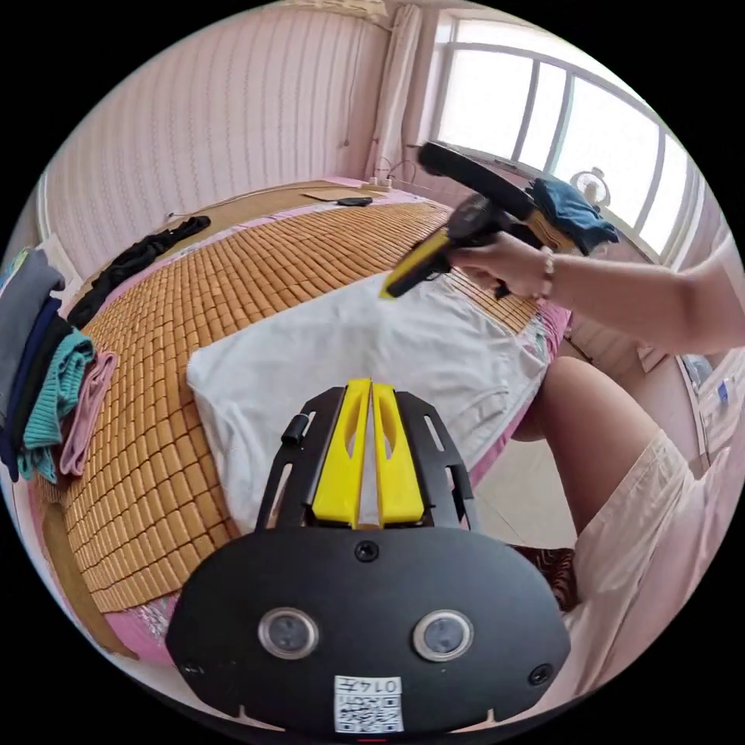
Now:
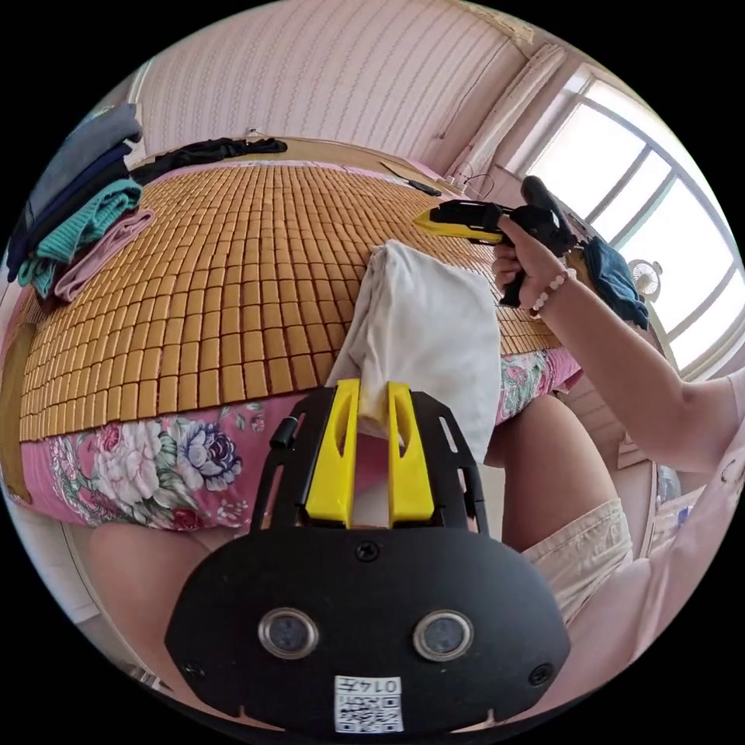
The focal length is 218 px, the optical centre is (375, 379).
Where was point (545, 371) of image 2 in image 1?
[548, 333]
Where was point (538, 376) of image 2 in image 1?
[543, 343]
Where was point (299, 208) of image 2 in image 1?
[250, 285]
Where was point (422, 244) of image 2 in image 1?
[379, 265]
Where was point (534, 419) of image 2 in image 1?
[557, 387]
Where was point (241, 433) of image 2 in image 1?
hidden
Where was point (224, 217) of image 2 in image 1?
[183, 329]
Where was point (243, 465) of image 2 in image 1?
hidden
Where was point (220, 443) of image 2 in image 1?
hidden
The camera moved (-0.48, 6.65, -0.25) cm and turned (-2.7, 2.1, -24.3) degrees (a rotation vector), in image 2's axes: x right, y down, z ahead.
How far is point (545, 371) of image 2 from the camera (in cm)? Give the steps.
Match in image 1: (548, 333)
Lens distortion: too large to triangulate
Depth by eye ≈ 42.4 cm
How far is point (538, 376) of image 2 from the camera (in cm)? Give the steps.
Match in image 1: (543, 343)
Lens distortion: too large to triangulate
Depth by eye ≈ 40.2 cm
